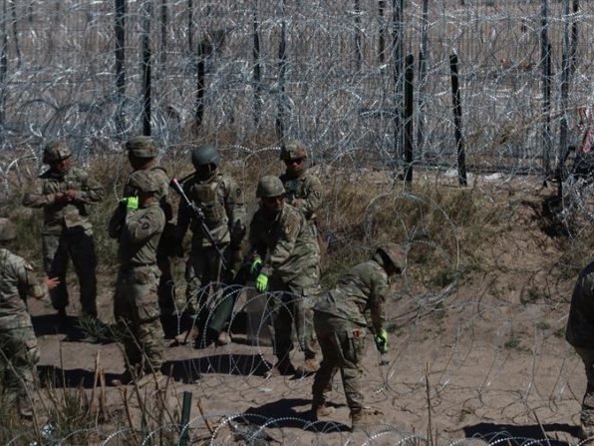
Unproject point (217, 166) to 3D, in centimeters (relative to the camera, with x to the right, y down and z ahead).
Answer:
(-58, -41, 1653)

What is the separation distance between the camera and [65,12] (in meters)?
22.6

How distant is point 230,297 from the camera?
16.4 meters

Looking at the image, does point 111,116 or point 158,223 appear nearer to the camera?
point 158,223

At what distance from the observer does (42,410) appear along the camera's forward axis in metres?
14.3

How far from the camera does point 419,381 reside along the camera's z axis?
50.3 feet

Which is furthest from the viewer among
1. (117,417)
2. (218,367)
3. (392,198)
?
(392,198)

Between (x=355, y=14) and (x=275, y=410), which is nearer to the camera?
(x=275, y=410)

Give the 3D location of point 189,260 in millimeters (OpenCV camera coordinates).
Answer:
(-794, 281, 16814)

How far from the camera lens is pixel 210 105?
69.4 feet

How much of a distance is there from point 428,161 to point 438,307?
271 cm

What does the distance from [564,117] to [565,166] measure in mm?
418

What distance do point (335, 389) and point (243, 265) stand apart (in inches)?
55.4

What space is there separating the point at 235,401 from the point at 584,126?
5.53m

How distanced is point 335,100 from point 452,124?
4.06 ft

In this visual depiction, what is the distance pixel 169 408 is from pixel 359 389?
152cm

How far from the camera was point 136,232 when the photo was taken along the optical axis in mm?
14713

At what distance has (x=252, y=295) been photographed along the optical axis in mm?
16985

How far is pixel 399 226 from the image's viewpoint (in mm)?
18904

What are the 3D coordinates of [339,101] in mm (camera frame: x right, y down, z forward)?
(380, -1092, 20374)

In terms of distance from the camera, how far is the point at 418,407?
1433 cm

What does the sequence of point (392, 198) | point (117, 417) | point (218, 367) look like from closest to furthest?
point (117, 417), point (218, 367), point (392, 198)

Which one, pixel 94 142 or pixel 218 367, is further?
pixel 94 142
